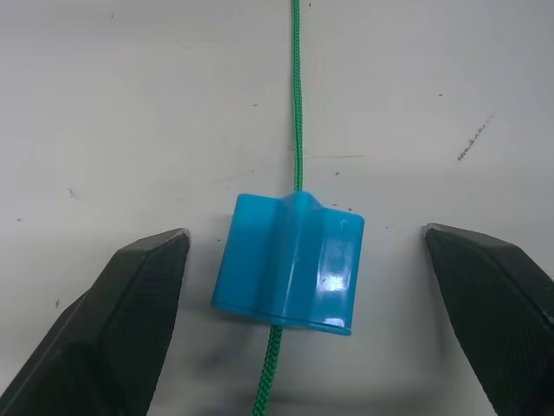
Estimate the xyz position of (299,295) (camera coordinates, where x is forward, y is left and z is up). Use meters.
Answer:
(0.075, -0.005, -0.020)

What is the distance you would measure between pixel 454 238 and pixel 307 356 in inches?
1.91

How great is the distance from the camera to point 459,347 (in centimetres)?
9.1

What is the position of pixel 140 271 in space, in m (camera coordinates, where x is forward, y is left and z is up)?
(0.069, 0.028, -0.013)

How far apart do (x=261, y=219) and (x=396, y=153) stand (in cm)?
5.3

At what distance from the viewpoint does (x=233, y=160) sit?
11.2cm

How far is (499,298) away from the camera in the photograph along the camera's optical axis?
0.068m

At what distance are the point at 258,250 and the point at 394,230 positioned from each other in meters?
0.044

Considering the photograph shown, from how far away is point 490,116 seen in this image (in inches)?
4.50

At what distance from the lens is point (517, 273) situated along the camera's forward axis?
67 millimetres

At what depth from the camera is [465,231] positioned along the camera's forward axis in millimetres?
89

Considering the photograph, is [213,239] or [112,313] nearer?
[112,313]

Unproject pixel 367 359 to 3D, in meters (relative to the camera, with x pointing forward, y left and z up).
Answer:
(0.089, -0.024, -0.040)

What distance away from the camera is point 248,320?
0.093 metres

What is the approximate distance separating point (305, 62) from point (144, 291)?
9.4 cm

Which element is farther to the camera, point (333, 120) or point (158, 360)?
point (333, 120)

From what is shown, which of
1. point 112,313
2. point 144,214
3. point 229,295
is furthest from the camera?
point 144,214

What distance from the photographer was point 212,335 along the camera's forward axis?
0.300ft

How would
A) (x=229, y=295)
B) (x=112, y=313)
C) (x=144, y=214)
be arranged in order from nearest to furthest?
(x=112, y=313) < (x=229, y=295) < (x=144, y=214)

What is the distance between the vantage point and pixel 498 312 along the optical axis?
0.222 feet

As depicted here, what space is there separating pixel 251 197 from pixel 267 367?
1.66 inches

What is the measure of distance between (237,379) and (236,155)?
6.6 centimetres

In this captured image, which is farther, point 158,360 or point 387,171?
point 387,171
